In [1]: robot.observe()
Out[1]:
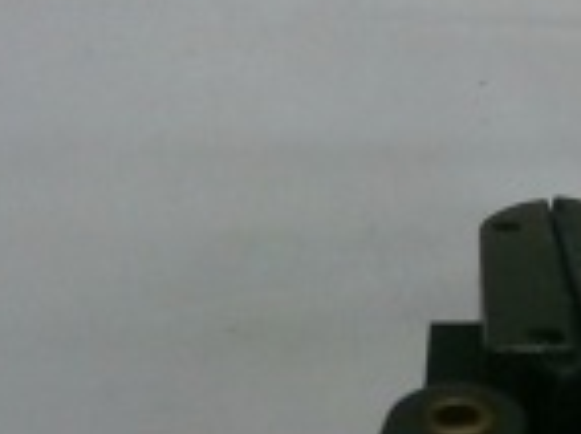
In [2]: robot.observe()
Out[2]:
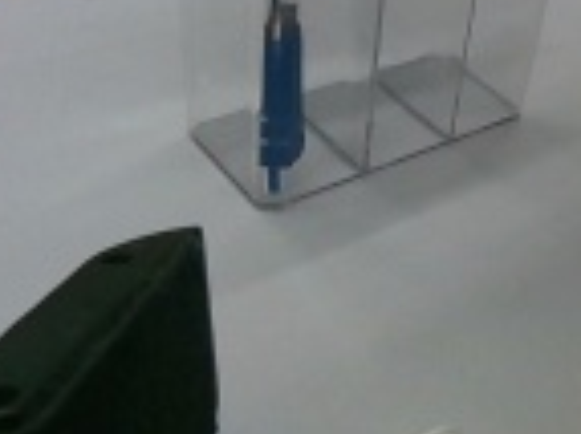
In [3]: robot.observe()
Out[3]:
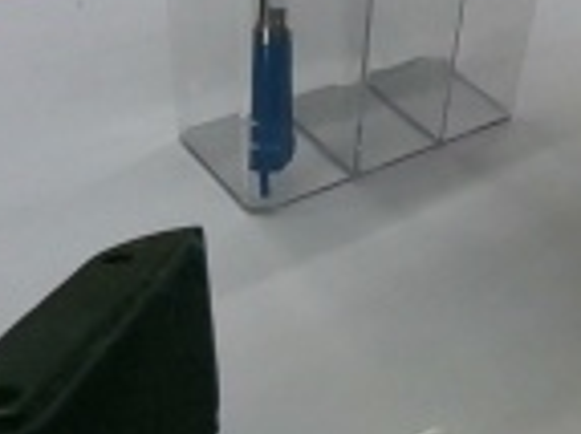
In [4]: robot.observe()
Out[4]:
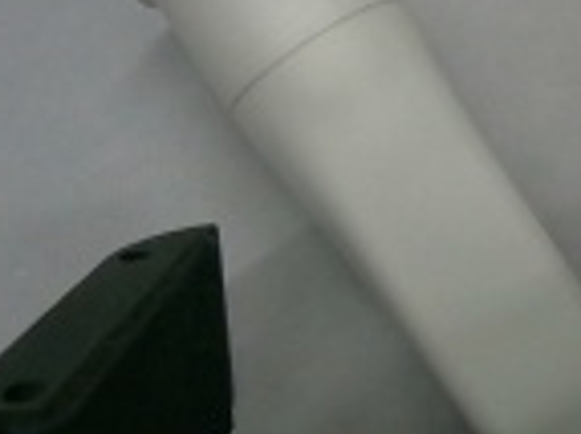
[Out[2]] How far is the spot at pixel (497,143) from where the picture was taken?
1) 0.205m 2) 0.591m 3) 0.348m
3
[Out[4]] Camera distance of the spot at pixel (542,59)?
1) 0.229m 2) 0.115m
2
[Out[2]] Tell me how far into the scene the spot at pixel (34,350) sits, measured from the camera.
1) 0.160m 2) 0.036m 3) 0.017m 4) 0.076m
4
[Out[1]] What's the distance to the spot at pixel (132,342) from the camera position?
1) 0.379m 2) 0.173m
2
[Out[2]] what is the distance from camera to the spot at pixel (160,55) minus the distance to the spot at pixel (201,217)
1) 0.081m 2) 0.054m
1
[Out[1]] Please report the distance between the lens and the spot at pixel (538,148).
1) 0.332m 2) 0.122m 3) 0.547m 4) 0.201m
4
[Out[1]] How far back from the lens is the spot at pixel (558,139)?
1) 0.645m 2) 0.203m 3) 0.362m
2
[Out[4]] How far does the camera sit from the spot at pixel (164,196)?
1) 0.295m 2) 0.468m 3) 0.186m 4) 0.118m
4
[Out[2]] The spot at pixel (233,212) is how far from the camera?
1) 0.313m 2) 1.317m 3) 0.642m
1
